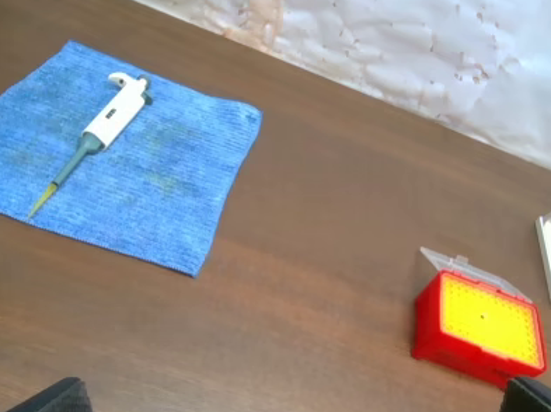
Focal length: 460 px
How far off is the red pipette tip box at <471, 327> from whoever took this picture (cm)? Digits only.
46.3
